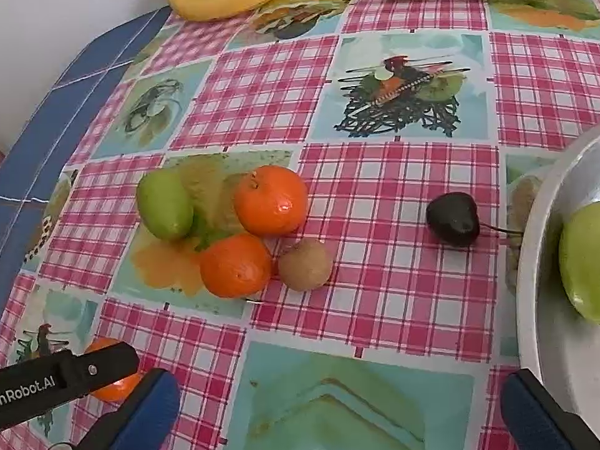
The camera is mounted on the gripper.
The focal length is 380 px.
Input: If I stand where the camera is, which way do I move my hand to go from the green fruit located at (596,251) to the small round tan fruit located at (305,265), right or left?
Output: Left
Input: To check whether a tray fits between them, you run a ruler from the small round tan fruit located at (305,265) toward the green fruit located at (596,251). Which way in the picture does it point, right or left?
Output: Right
